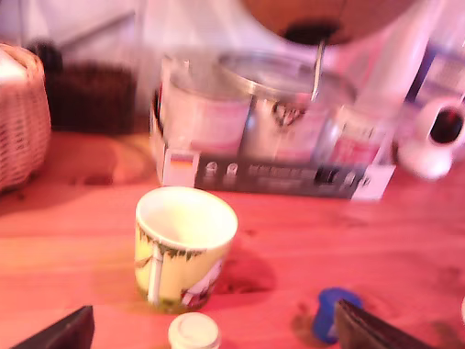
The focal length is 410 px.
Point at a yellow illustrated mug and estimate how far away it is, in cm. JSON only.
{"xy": [185, 225], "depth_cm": 37.7}
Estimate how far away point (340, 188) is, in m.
0.549
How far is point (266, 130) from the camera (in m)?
0.491
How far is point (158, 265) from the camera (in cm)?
31.8
